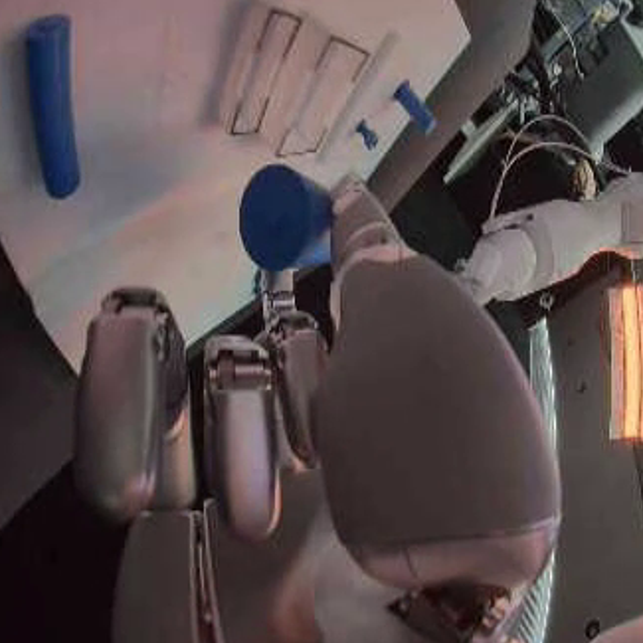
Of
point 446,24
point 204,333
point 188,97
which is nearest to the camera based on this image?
point 188,97

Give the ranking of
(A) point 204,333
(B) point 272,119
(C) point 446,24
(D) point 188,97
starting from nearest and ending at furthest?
(D) point 188,97 → (B) point 272,119 → (C) point 446,24 → (A) point 204,333

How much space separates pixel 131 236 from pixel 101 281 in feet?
0.099

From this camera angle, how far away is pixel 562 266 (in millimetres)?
309

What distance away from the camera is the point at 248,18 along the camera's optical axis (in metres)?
0.083

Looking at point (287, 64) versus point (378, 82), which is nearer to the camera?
point (287, 64)

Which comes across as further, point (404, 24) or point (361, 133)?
point (361, 133)

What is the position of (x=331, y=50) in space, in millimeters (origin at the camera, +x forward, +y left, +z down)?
(107, -3, -109)

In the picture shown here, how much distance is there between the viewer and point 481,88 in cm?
39.3

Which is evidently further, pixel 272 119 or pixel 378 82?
pixel 378 82

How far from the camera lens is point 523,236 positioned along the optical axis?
31.4 cm

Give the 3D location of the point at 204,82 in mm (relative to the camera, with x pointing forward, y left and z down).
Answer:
(94, 54, -85)

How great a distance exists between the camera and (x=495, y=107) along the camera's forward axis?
121.5cm

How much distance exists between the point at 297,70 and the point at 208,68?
4.4 centimetres

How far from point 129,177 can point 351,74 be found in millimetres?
130

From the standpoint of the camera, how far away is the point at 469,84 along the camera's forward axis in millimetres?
333

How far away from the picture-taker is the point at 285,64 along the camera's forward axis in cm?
10.3

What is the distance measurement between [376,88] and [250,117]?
124mm

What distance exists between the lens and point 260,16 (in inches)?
3.13

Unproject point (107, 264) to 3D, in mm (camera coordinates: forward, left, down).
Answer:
(125, 125, -25)

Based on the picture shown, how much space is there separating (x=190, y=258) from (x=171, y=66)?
0.425ft

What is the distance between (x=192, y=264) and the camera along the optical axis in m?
0.201

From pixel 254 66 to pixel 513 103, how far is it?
69.77 inches
